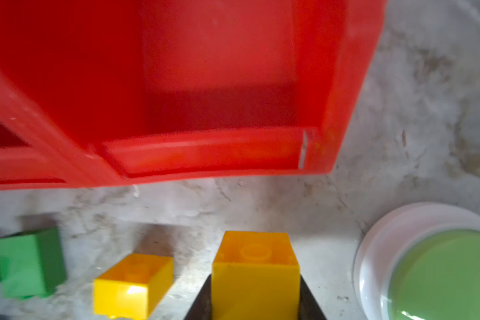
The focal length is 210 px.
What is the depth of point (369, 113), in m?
0.128
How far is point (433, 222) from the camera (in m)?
0.108
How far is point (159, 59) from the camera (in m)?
0.130
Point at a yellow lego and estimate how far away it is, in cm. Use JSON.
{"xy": [256, 269], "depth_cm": 7.3}
